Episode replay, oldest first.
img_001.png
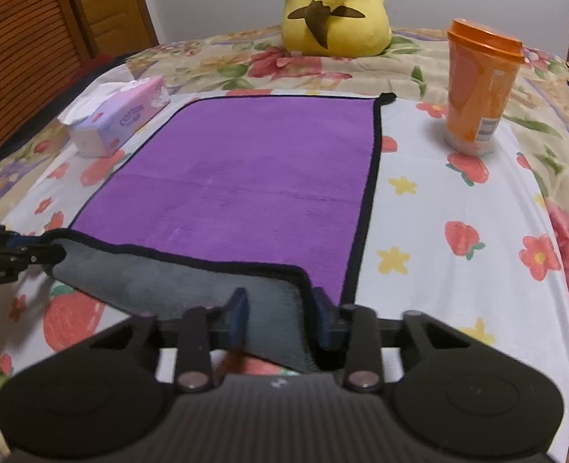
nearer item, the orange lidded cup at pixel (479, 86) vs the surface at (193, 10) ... orange lidded cup at pixel (479, 86)
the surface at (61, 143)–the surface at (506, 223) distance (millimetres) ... 735
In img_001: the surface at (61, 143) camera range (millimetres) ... 461
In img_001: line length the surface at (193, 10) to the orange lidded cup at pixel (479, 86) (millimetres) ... 1811
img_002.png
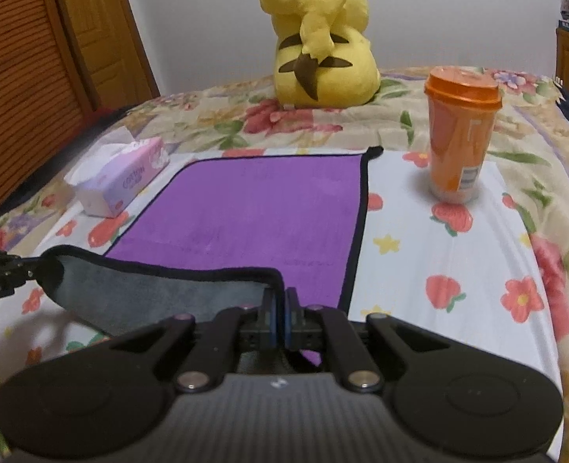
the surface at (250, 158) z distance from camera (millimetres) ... 423
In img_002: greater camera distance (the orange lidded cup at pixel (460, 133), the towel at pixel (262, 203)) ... towel
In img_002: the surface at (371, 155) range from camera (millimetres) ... 367
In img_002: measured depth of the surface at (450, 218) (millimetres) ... 266
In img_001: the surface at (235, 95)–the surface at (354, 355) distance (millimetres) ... 413
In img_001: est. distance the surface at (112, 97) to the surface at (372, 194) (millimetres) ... 390
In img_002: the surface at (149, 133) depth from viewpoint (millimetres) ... 693
